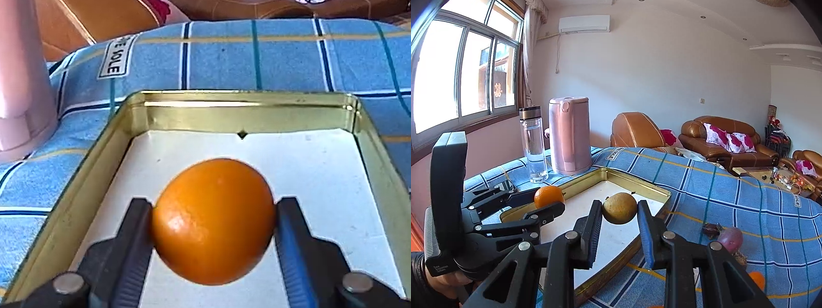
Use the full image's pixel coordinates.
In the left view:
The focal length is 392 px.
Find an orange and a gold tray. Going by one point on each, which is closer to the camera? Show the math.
Orange: at (213, 221), depth ≈ 10.1 cm
Gold tray: at (83, 177), depth ≈ 24.0 cm
Depths: 10.1 < 24.0
Closer: orange
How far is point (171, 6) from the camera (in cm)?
207.2
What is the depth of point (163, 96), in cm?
33.3
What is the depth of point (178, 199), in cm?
10.6
